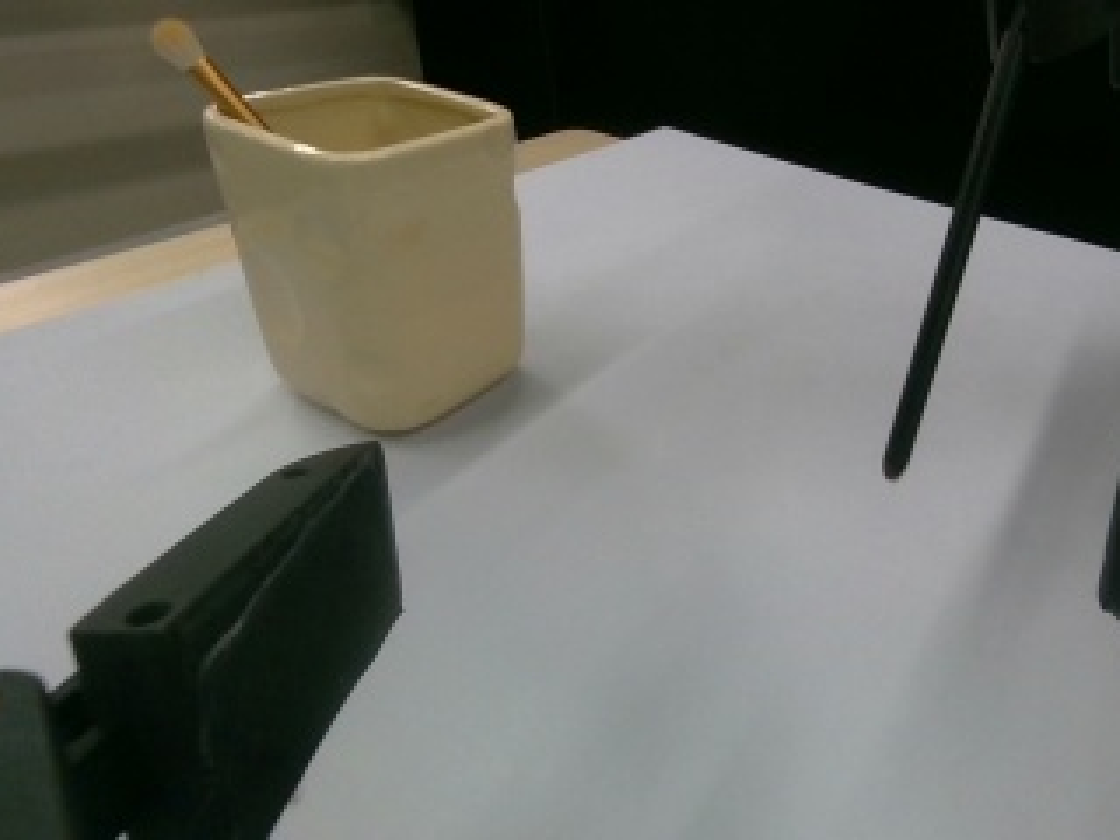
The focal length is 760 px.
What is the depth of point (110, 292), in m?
0.403
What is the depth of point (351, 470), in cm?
7.9
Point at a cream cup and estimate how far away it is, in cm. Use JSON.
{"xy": [376, 246], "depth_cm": 24.1}
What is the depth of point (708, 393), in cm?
33.3
